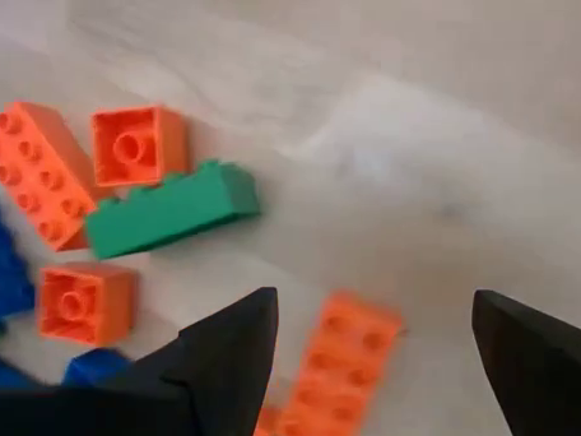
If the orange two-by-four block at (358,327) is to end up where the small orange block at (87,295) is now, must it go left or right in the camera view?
left
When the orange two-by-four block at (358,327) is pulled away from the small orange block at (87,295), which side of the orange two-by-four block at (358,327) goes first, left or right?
right
